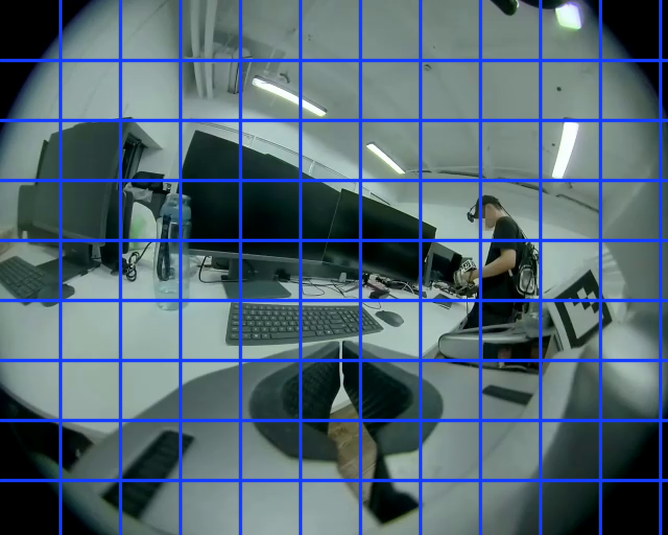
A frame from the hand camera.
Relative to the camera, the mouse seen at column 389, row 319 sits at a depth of 53.3cm.
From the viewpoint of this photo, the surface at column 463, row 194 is 290.0cm away.
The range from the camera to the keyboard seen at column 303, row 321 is 38.0cm.
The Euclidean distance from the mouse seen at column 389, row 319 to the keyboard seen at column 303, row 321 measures 31.7cm.
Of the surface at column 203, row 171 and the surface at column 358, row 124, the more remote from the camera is the surface at column 358, row 124.
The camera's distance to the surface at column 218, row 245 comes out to 38.1cm.
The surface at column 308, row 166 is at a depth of 272.6cm.
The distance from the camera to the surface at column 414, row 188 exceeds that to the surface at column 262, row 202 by 341.6cm.
